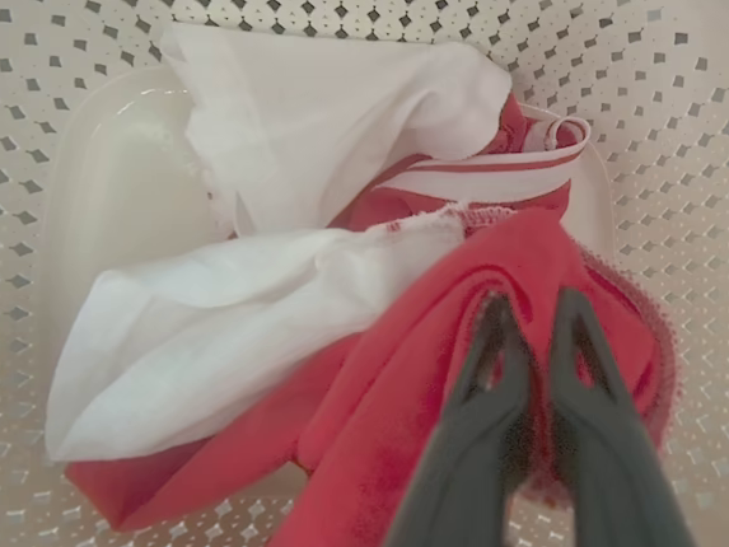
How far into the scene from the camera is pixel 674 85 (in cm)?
19.5

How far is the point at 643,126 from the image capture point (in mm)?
214

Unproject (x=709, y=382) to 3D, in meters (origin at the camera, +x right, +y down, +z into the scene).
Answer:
(0.108, 0.036, 0.177)

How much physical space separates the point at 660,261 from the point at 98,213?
0.799 ft

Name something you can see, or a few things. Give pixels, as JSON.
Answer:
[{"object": "red garment", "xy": [384, 424]}, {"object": "white cloth", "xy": [323, 106]}]

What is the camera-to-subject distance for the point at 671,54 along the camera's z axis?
7.56 inches

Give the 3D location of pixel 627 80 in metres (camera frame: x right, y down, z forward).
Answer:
(0.097, -0.073, 0.215)

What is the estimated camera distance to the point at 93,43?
0.295m

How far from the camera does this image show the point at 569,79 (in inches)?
9.57

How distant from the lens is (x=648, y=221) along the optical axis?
216 mm

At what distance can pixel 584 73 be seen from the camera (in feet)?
0.768

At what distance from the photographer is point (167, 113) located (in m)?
0.310
